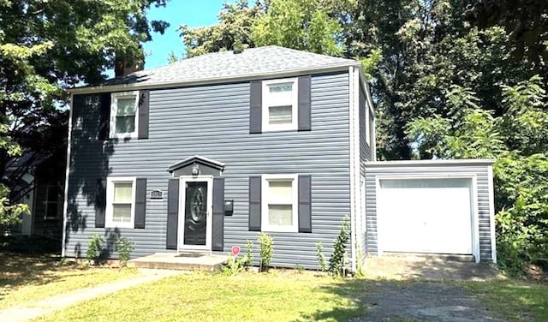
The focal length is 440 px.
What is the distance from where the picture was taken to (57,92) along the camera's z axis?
1074 cm

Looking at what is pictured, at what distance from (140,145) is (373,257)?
7.08 metres

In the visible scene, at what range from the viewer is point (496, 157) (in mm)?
14430

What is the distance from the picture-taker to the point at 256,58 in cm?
1281

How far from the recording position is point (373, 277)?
387 inches

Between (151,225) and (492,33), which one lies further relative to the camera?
(492,33)

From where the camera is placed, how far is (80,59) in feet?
43.3

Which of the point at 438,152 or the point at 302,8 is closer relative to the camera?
the point at 438,152

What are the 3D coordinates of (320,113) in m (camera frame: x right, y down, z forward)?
(1.14, -1.16, 10.59)

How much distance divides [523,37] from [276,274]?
798 centimetres

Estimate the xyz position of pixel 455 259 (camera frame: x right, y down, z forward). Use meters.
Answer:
(4.70, 2.55, 11.30)

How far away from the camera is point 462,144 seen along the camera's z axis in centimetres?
1562

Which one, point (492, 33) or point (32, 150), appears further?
point (492, 33)

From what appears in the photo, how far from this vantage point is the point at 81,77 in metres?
14.3

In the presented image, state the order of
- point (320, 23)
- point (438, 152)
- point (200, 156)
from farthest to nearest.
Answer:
point (320, 23)
point (438, 152)
point (200, 156)

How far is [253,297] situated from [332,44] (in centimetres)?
1736

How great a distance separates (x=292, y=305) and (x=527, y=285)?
5.63m

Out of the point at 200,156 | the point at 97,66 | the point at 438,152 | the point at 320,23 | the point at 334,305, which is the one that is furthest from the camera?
the point at 320,23

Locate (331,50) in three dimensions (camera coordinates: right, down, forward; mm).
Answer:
(2908, -5580, 21906)

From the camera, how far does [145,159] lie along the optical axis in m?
12.0

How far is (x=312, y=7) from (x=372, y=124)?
1016cm

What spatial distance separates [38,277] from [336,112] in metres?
7.79

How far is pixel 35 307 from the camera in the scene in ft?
22.1
